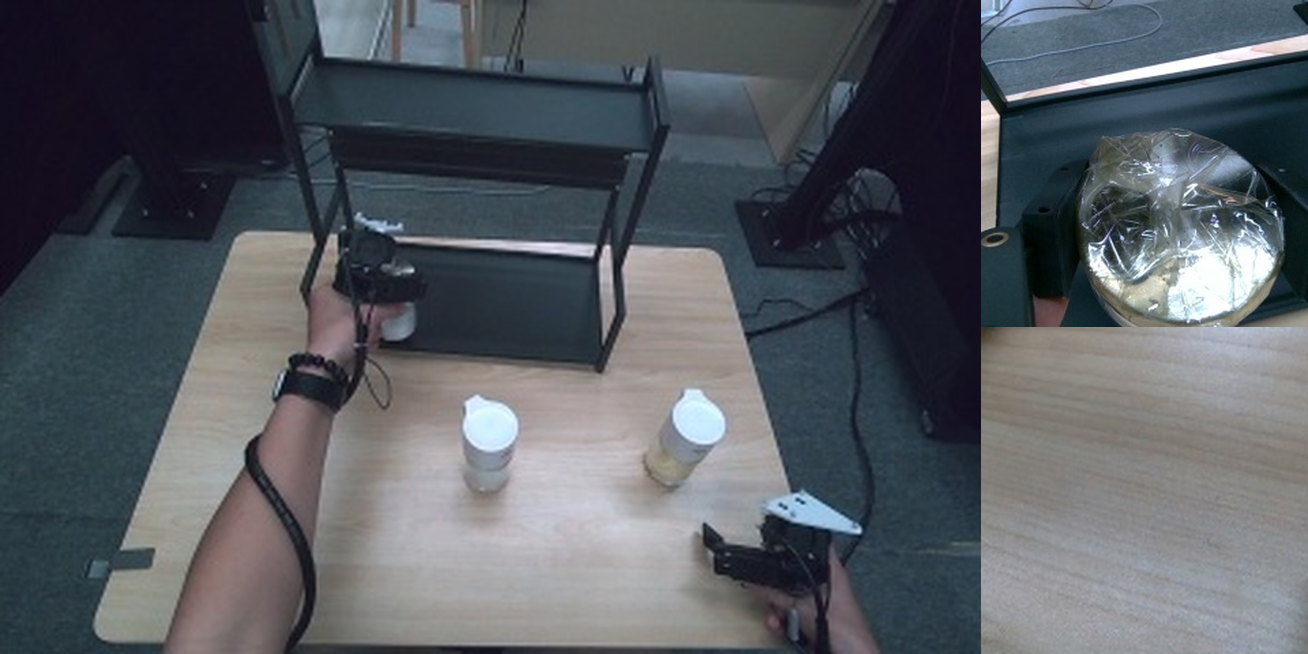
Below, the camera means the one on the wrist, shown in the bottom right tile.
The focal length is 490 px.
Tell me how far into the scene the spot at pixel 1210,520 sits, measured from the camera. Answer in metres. 0.110
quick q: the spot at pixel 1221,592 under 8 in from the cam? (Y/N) Y
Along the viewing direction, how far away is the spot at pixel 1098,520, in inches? 4.2
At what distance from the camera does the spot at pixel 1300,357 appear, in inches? 5.5
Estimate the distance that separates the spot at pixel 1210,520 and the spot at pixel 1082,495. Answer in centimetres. 2.9
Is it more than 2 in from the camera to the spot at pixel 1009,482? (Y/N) Y
